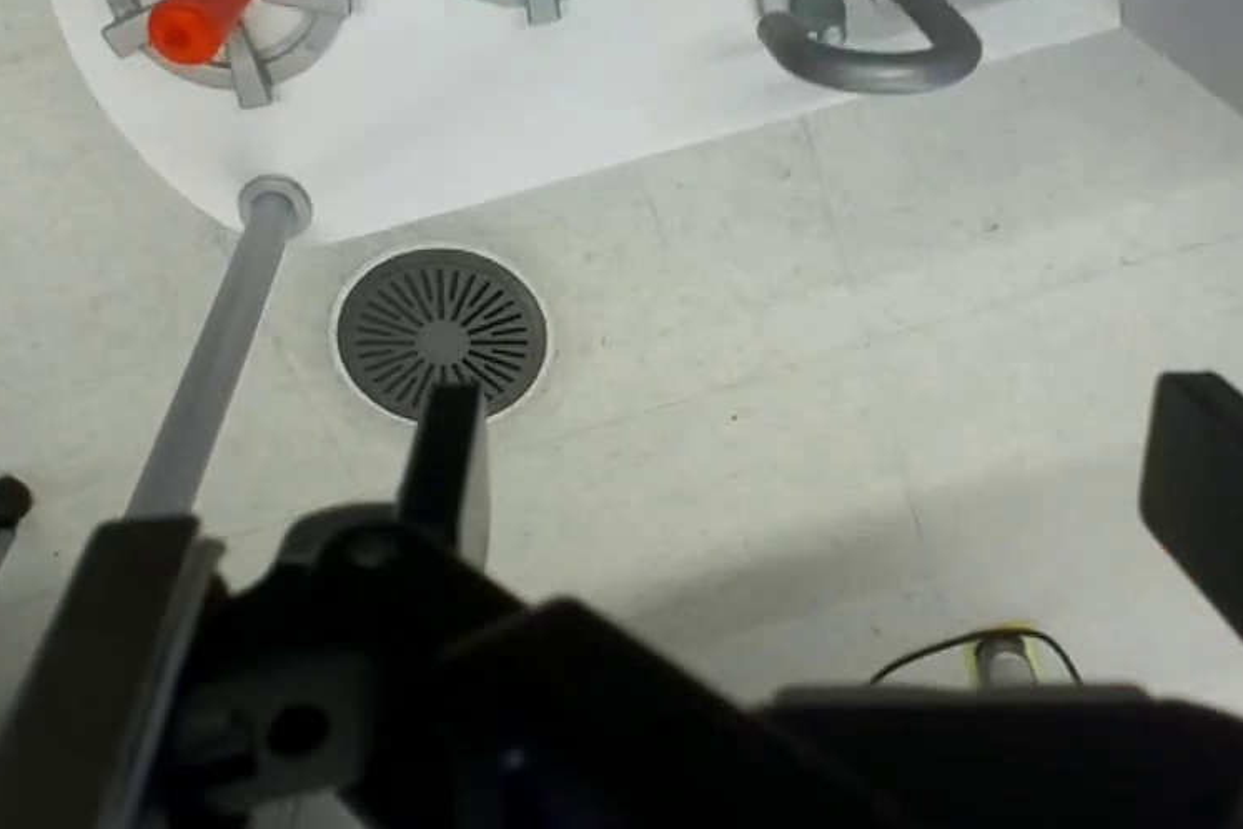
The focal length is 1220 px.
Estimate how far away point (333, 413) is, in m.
1.356
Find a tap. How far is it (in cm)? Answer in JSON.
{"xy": [871, 75], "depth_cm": 54.2}
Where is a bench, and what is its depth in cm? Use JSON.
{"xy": [588, 89], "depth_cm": 70.4}
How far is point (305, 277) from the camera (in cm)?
127.7
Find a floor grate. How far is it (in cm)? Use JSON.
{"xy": [441, 330], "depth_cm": 129.1}
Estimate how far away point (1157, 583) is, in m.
1.518
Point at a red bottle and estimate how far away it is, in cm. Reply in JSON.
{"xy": [203, 10], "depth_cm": 57.2}
